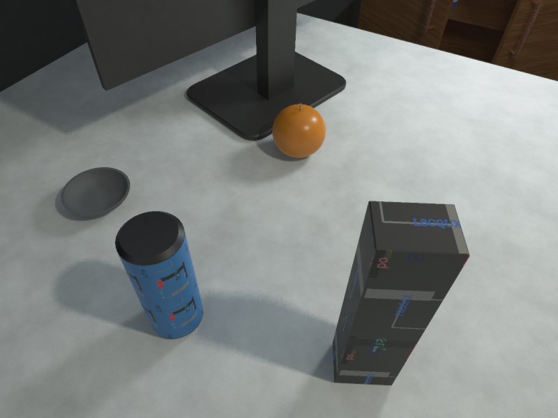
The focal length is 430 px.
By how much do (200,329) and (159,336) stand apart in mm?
40

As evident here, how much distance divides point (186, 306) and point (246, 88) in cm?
41.0

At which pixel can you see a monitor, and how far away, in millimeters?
[197, 26], 527 millimeters

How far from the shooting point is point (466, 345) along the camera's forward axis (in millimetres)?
418

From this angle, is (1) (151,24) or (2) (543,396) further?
(1) (151,24)

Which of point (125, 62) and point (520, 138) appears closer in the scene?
point (125, 62)

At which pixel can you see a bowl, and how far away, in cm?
[95, 191], 53.9 cm

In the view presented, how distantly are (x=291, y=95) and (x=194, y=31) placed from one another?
0.634 ft

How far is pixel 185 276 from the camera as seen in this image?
1.174 ft

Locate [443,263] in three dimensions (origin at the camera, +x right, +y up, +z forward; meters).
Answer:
(0.093, -0.031, 0.244)

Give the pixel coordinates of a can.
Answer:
[161,272]

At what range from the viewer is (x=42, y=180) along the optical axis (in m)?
0.56

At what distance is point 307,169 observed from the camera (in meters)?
0.58

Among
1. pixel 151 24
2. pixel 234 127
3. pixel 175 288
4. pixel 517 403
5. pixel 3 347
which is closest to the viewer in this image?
pixel 175 288

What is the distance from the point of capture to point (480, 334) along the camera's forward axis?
1.395ft

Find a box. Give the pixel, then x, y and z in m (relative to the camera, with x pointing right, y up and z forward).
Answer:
(395, 287), at (0.072, -0.048, 0.265)

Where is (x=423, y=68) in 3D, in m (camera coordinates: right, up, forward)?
(0.251, 0.244, 0.748)

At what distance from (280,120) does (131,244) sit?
0.29 metres

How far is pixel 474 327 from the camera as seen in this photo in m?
0.43

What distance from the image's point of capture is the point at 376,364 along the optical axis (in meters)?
0.36

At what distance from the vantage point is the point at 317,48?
788 millimetres
